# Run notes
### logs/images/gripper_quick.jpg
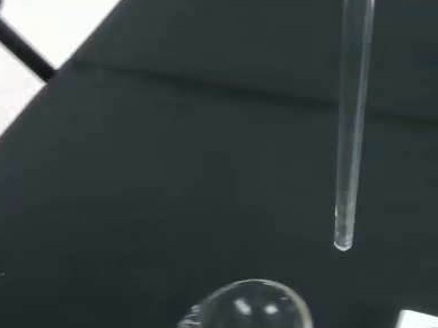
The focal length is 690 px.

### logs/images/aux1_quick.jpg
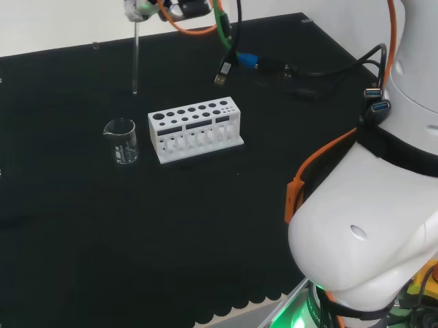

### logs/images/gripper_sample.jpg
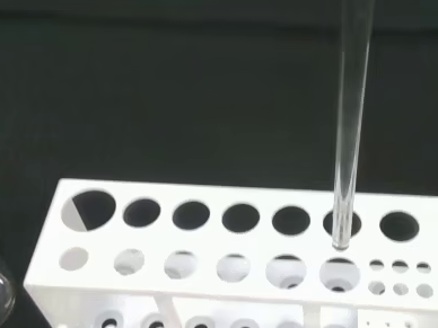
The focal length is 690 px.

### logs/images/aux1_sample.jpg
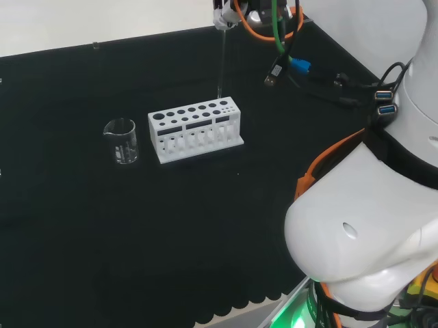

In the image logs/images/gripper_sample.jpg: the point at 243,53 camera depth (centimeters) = 60.4
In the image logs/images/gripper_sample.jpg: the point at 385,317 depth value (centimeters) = 41.9
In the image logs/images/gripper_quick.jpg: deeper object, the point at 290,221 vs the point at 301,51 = point at 301,51
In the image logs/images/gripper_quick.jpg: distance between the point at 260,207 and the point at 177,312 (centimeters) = 11.3
